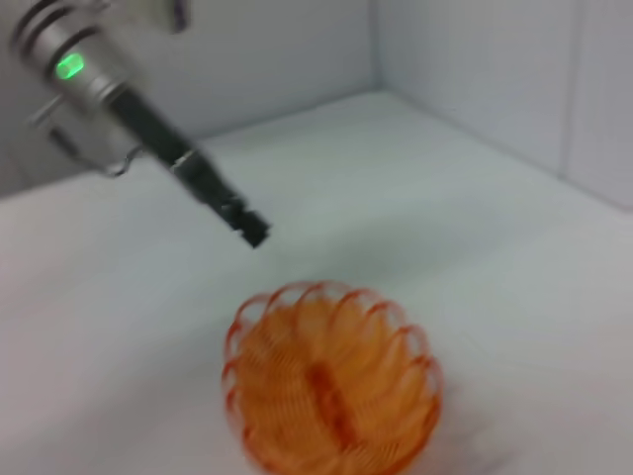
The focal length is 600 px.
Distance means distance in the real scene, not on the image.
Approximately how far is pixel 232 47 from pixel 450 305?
1.663 feet

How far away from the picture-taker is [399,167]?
2.171 feet

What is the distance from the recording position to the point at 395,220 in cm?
56.7

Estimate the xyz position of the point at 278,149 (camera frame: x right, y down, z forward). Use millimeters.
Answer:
(-57, -113, 762)

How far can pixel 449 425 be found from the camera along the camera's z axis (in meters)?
0.360

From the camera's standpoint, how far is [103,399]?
42.9 centimetres

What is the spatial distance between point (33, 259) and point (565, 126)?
0.539m

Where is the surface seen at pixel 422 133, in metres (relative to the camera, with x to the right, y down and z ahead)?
(0.121, -0.129, 0.730)

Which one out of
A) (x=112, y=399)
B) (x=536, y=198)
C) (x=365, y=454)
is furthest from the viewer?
(x=536, y=198)

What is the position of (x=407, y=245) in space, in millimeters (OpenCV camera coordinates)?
(75, 6, 526)

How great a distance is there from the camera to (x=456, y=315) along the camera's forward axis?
44.0 centimetres

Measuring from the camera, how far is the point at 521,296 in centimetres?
44.4

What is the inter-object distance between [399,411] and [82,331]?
0.287 m

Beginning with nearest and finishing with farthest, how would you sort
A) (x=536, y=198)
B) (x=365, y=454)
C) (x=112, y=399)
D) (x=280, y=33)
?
1. (x=365, y=454)
2. (x=112, y=399)
3. (x=536, y=198)
4. (x=280, y=33)

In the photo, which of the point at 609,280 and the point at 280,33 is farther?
the point at 280,33

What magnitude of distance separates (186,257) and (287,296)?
0.458ft

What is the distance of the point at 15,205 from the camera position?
0.749 metres

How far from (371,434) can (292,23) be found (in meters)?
0.618

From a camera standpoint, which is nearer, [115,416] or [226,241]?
[115,416]

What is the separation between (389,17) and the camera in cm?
79.5

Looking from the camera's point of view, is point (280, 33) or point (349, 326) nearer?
point (349, 326)

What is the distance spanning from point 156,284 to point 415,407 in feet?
0.937

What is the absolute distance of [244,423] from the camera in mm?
364
